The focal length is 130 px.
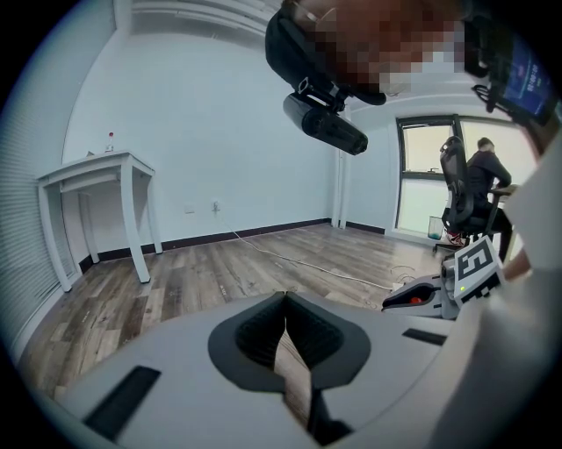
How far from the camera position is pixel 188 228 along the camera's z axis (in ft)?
3.728

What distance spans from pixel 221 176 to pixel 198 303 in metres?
1.156

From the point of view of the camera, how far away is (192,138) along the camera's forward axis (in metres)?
0.984

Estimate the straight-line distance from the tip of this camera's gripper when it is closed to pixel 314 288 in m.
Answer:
0.624

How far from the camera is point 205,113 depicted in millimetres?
980

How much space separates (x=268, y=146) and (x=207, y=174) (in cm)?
78.0

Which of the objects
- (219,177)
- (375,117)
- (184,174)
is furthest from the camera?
(375,117)

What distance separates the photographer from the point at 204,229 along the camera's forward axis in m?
1.229

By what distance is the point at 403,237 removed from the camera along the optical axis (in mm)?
1395

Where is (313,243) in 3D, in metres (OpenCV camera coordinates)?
(0.299, 0.192, 1.323)

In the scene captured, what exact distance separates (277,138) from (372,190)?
1505 mm

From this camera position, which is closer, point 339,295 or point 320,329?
point 320,329

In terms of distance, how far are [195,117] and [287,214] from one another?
1.564m

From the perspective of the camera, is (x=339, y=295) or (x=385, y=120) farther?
(x=385, y=120)

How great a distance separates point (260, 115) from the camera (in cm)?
130.4

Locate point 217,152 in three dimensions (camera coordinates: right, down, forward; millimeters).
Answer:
(-664, -729, 1153)

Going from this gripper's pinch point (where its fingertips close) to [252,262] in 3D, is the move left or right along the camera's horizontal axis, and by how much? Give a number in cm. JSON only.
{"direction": "left", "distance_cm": 23.1}

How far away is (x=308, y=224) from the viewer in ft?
6.849

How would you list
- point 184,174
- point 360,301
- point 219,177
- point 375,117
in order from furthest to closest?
point 375,117, point 219,177, point 184,174, point 360,301

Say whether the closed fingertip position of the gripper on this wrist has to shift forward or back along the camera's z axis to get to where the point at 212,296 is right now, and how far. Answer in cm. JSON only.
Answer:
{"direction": "forward", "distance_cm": 44.4}

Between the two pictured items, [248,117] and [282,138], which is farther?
[282,138]

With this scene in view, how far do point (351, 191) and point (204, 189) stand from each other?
2005mm

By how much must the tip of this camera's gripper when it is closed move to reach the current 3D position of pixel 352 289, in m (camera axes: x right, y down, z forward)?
(0.358, 0.295, 0.508)

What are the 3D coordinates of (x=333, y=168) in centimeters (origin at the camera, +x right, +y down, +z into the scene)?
(89.7, -101.3, 221.5)

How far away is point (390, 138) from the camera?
52.11 inches

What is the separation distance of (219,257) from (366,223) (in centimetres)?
196.6

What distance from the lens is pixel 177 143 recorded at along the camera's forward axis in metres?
0.918
